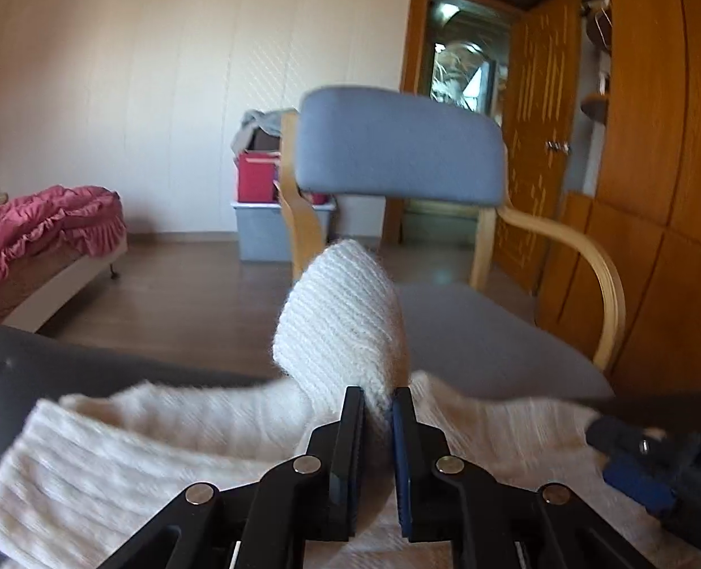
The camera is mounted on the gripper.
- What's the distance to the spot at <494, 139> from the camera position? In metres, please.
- 0.694 metres.
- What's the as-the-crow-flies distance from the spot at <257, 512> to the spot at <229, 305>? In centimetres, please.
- 163.0 centimetres.
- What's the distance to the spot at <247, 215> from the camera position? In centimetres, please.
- 194.3 centimetres.
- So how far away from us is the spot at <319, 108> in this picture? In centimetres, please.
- 60.5 centimetres.
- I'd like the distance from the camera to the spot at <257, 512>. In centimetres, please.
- 5.6 centimetres.
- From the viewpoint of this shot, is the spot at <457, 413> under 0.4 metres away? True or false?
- True.
